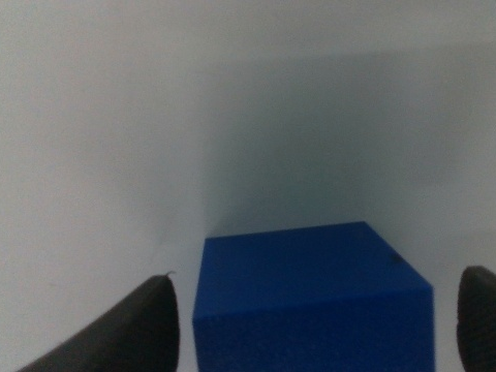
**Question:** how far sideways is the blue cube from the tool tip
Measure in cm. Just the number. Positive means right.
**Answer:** -0.2

